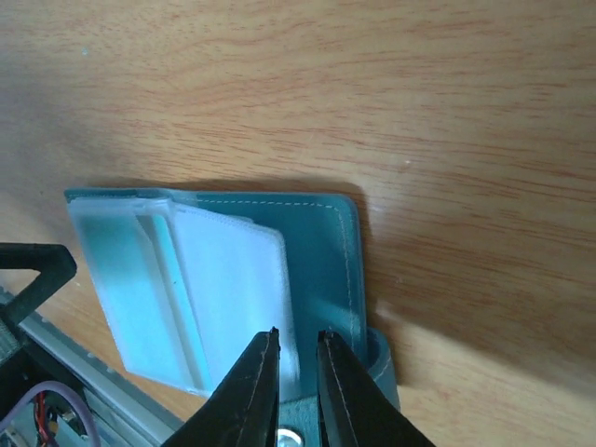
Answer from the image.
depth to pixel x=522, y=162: 7cm
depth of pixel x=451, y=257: 9cm
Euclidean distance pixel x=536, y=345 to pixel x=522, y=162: 4cm
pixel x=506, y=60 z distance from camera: 7cm
